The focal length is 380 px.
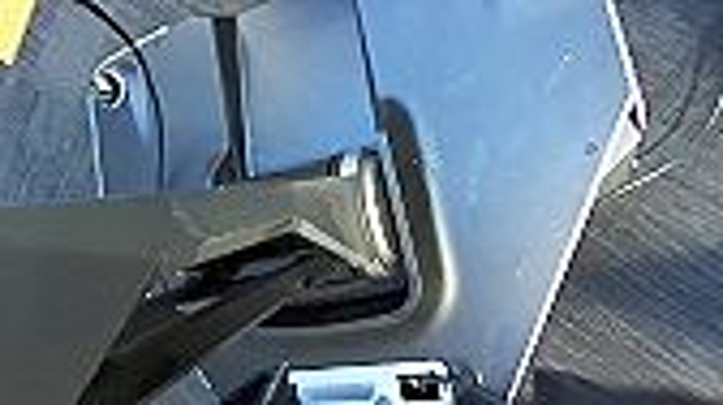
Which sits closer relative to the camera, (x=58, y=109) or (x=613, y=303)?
(x=613, y=303)

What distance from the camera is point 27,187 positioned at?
95.5cm

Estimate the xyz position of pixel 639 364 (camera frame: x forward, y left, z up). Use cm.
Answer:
(56.7, -43.8, -24.1)

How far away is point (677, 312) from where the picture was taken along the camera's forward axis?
1.787ft

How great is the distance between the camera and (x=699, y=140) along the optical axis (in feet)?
1.723

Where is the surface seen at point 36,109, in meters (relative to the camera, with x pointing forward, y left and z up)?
(0.912, 0.769, 0.235)

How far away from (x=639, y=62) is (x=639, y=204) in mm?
212

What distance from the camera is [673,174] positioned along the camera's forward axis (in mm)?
533

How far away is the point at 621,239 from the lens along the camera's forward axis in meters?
0.559

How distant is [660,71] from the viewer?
0.546 m

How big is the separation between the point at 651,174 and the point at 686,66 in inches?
6.37

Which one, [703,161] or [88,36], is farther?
[88,36]

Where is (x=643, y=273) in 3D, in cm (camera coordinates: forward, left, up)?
(55.3, -43.4, -10.0)

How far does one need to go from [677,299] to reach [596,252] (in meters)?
0.125

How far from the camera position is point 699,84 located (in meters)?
0.530

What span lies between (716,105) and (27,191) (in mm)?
1415

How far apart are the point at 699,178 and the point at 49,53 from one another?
1295 mm

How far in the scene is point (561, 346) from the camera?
599 millimetres

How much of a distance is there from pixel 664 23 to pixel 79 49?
3.716ft

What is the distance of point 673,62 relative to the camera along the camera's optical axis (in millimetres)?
542

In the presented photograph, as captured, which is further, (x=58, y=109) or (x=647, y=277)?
(x=58, y=109)
